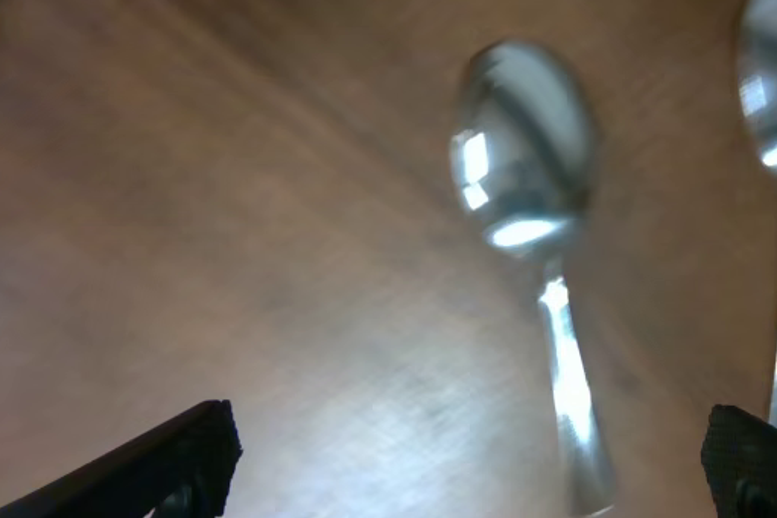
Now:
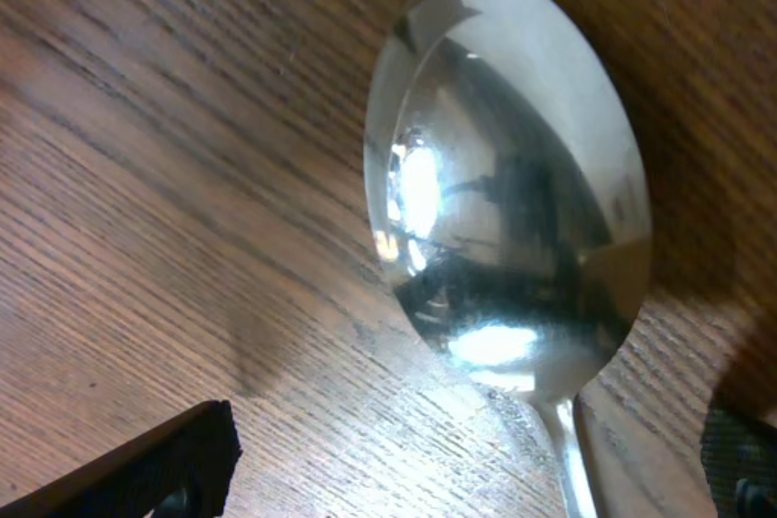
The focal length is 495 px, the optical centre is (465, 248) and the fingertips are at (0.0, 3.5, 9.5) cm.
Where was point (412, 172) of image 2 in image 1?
[471, 151]
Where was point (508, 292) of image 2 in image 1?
[524, 206]
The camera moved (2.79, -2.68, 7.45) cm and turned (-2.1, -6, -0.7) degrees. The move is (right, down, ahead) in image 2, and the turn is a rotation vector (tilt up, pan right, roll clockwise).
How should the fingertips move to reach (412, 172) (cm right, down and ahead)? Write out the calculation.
In image 1: (471, 151)
Lens distortion: small
Without the rotation = (471, 151) rotated by (2.1, 6, 0.7) degrees = (525, 132)
Parallax in x = 525 - 412 = 113 px
Pixels from centre = 525 - 465 = 60 px
Depth = (focal length * move right - pixels from centre * move ahead) / parallax = (495 * 2.79 - 60 * 7.45) / 113 = (1381.05 - 447) / 113 = 934.05 / 113 = 8.3 cm
Right of the camera = (x - centre x) * depth / focal length = (412 - 465) * 8.3 / 495 = -0.9 cm
Down from the camera = (y - centre y) * depth / focal length = (172 - 248) * 8.3 / 495 = -1.3 cm
From the fingertips = (right, down, depth) - fingertips = (-0.9, -1.3, 8.3) - (0.0, 3.5, 9.5) = (-0.9, -4.8, -1.2) cm
Between the fingers? no
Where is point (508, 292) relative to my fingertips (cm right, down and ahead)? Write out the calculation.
In image 1: (524, 206)
Lens distortion: small
Without the rotation = (524, 206) rotated by (2.1, 6, 0.7) degrees = (578, 188)
Parallax in y = 188 - 292 = -104 px
Pixels from centre = 188 - 248 = -60 px
Depth = (focal length * move down - pixels from centre * move ahead) / parallax = (495 * (-2.68) - (-60) * 7.45) / (-104) = (-1326.6 - (-447)) / (-104) = -879.6 / (-104) = 8.5 cm
Right of the camera = (x - centre x) * depth / focal length = (508 - 465) * 8.5 / 495 = 0.7 cm
Down from the camera = (y - centre y) * depth / focal length = (292 - 248) * 8.5 / 495 = 0.8 cm
From the fingertips = (right, down, depth) - fingertips = (0.7, 0.8, 8.5) - (0.0, 3.5, 9.5) = (0.7, -2.7, -1.0) cm
Between the fingers? no
